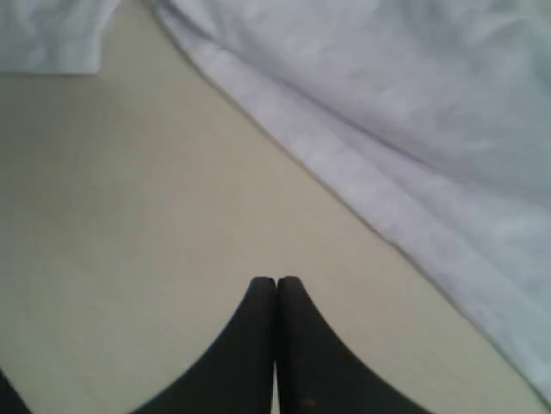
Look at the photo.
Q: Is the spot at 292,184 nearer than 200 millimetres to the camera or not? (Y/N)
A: N
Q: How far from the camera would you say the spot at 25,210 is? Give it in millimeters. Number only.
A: 270
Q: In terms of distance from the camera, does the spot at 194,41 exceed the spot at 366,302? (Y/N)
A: Y
